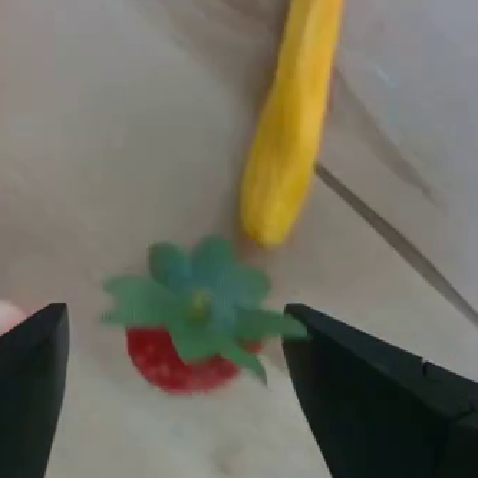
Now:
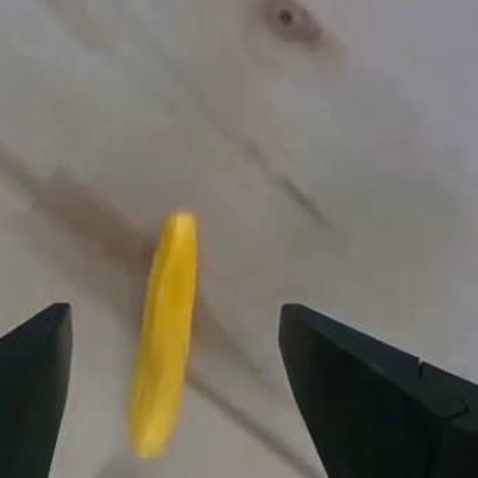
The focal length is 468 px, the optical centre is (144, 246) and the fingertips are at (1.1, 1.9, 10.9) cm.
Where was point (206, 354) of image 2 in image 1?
[339, 137]
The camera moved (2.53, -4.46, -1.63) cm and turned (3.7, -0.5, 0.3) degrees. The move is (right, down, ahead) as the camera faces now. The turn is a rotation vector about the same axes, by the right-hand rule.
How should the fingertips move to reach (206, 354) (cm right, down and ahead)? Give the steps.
In image 1: (339, 137)
Lens distortion: small
With the camera's turn undone = (339, 137) rotated by (-3.7, 0.5, -0.3) degrees = (341, 167)
Disparity in y = 167 - 354 = -187 px
Pixels from centre = 167 - 246 = -79 px
Depth = (focal length × move down - pixels from centre × move ahead) / disparity = (468 × (-4.46) - (-79) × (-1.63)) / (-187) = (-2087.28 - 128.77) / (-187) = -2216.05 / (-187) = 11.9 cm
Right of the camera = (x - centre x) × depth / focal length = (206 - 144) × 11.9 / 468 = 1.6 cm
Down from the camera = (y - centre y) × depth / focal length = (354 - 246) × 11.9 / 468 = 2.7 cm
Offset = (right, down, depth) - fingertips = (1.6, 2.7, 11.9) - (1.1, 1.9, 10.9) = (0.5, 0.8, 1.0) cm
Between the fingers? maybe
